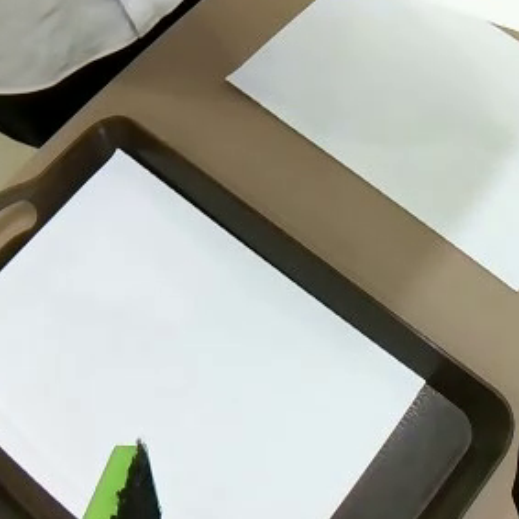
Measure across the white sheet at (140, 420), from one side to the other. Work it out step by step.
True size ≈ 22.6 cm
Edges: (71, 510), (263, 262)
Apparent size = √((263 − 71)² + (510 − 262)²) = 314 px
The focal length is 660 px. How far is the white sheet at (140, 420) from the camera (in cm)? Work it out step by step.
Distance = focal length × true size ÷ apparent size = 660 × 22.6 ÷ 314 = 47.5 cm
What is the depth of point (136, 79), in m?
0.543
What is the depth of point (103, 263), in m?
0.480
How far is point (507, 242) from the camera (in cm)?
49.8
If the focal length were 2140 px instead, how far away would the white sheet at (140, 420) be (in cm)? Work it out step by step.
Distance = focal length × true size ÷ apparent size = 2140 × 22.6 ÷ 314 = 154.0 cm
